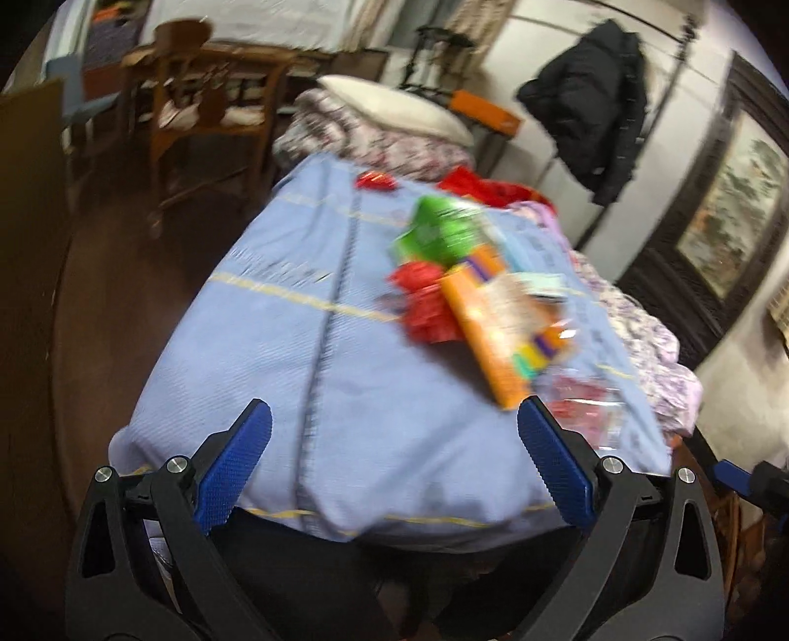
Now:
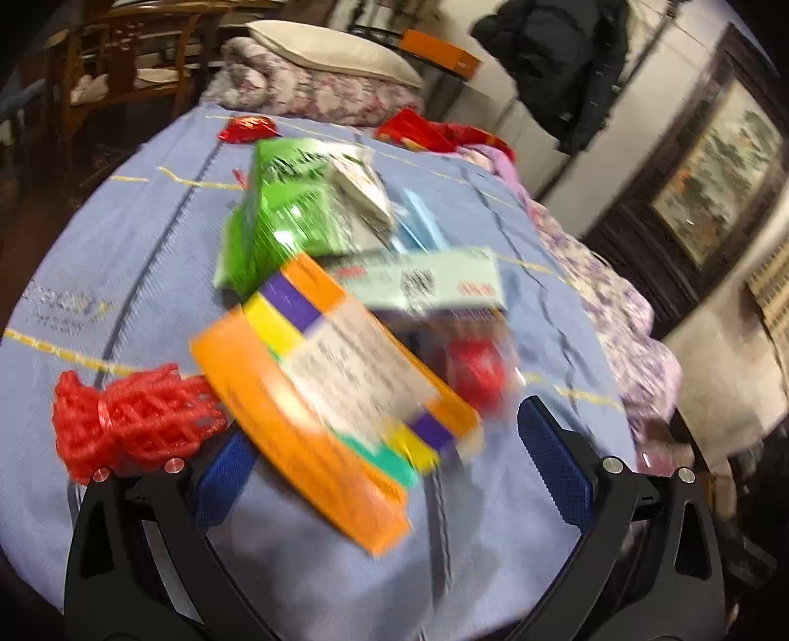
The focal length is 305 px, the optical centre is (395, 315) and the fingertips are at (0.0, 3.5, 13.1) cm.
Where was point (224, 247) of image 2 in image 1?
[403, 255]
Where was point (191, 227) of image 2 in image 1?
[368, 241]
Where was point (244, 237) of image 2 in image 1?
[424, 250]
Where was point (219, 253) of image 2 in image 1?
[400, 258]
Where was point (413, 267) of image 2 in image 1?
[516, 276]
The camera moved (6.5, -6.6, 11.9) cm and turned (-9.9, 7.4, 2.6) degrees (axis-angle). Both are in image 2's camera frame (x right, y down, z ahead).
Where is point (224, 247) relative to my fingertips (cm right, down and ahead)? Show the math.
Same point in image 1: (403, 255)
Lens distortion: too large to triangulate
Estimated depth ≈ 15.1 cm
Right of the camera ≈ -9.8 cm
Down from the camera ≈ -3.9 cm
Offset = (right, down, depth) − fingertips = (-9.8, -3.9, 15.1) − (0.0, 3.5, 13.1) = (-9.8, -7.4, 2.0) cm
Would closing now pinch that exact spot? no
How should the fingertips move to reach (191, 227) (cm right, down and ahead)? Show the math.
Same point in image 1: (368, 241)
Lens distortion: too large to triangulate
Estimated depth ≈ 16.2 cm
Right of the camera ≈ -13.5 cm
Down from the camera ≈ -5.9 cm
Offset = (right, down, depth) − fingertips = (-13.5, -5.9, 16.2) − (0.0, 3.5, 13.1) = (-13.5, -9.4, 3.1) cm
Would closing now pinch that exact spot? no
